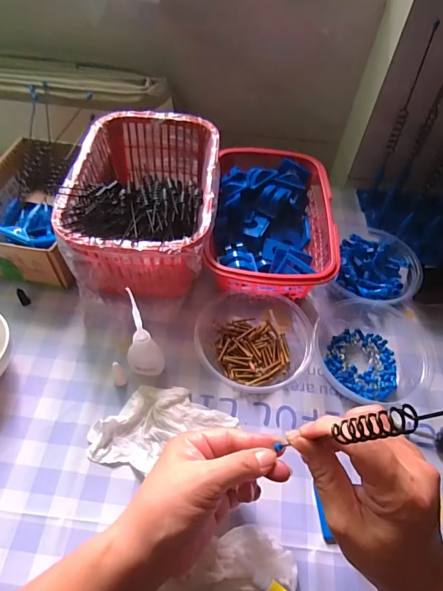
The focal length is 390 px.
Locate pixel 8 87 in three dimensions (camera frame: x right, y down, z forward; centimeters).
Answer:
(-28.4, -27.8, 52.3)

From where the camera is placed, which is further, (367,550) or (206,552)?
(206,552)

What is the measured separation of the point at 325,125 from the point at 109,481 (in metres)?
0.576

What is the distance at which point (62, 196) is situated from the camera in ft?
1.291

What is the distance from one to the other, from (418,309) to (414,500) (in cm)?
30.2

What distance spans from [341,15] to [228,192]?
11.52 inches

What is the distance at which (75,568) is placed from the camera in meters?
0.249

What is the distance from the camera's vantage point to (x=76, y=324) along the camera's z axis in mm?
433

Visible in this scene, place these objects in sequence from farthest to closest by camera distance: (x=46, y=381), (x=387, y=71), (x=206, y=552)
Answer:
(x=387, y=71) → (x=46, y=381) → (x=206, y=552)

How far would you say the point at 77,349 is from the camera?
41.8 centimetres

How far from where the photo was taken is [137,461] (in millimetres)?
350

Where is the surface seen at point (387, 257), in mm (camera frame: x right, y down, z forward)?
(202, -47, 476)

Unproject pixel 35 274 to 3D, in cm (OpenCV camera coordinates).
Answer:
(-20.6, -2.3, 43.3)

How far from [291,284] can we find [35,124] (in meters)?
0.392

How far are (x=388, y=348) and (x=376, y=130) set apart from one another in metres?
0.301

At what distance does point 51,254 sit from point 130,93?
25.6 centimetres

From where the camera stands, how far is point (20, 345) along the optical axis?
412 millimetres

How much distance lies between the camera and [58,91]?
51.6 centimetres

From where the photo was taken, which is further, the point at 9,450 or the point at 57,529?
the point at 9,450

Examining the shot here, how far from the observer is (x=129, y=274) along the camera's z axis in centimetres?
41.2

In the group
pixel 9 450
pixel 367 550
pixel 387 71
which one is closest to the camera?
pixel 367 550

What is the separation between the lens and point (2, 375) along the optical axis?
38.7 centimetres
